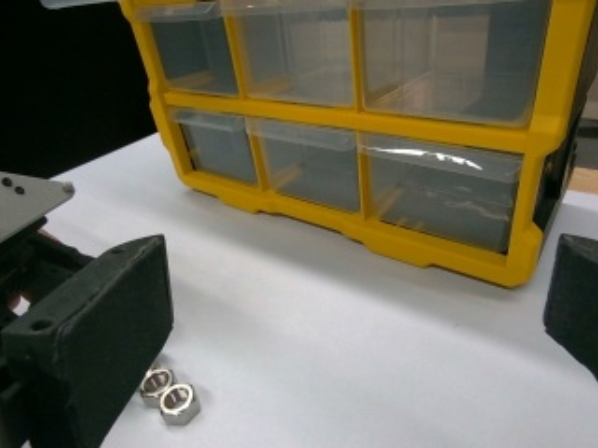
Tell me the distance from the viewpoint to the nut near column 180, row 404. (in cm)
24.5
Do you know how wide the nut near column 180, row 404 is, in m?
0.022
